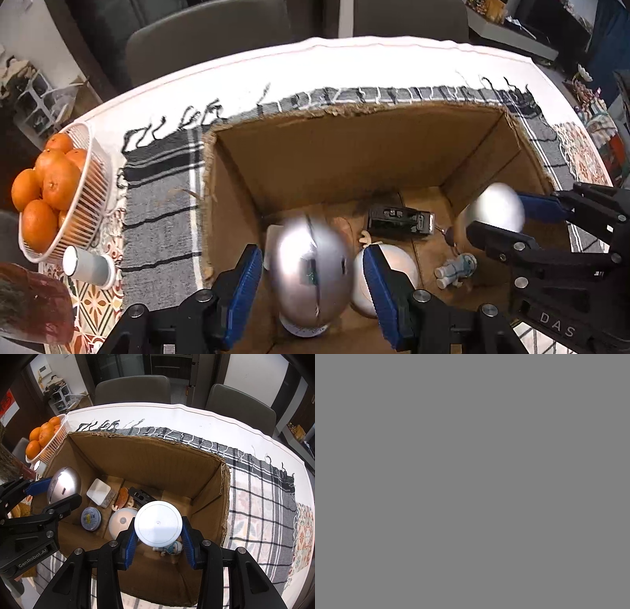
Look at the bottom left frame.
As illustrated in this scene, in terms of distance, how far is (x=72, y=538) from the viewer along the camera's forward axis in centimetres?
13.5

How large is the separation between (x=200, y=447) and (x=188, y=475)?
0.589ft

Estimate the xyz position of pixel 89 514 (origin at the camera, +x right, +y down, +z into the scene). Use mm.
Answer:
(-141, 51, 212)

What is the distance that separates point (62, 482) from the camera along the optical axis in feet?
0.366

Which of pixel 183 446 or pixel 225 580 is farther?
pixel 225 580

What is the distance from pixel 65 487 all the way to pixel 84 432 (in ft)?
0.268

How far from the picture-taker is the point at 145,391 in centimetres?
37.4

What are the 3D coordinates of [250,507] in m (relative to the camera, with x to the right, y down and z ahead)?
(0.225, 0.045, 0.236)

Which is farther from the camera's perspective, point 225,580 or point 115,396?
point 115,396

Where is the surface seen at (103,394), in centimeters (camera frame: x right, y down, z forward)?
(-25.9, -44.4, 39.3)

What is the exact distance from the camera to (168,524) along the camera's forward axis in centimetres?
9.1

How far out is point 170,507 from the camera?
0.098 meters

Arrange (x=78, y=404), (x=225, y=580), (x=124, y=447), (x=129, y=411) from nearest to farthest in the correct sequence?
(x=124, y=447), (x=225, y=580), (x=129, y=411), (x=78, y=404)

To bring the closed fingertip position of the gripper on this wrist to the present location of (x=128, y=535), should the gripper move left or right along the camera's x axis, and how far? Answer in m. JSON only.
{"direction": "left", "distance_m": 0.024}

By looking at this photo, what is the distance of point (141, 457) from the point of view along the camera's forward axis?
156mm

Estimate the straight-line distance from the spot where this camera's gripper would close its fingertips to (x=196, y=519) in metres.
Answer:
0.082

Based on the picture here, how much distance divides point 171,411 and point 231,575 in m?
0.461

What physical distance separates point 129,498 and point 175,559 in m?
0.152

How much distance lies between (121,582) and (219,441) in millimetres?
387

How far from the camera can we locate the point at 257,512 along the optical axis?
0.752 ft

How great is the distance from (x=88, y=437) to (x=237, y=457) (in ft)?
1.182

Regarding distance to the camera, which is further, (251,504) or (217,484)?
(251,504)

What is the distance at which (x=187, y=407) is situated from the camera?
1.239ft

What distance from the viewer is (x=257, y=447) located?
0.307 metres

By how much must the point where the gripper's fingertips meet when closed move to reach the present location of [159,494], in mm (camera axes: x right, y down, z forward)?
(-1, -25, 116)

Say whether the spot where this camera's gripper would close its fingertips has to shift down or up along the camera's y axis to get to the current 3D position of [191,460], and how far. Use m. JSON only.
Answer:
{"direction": "up", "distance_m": 0.069}

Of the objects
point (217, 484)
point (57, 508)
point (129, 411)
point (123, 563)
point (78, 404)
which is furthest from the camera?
point (78, 404)
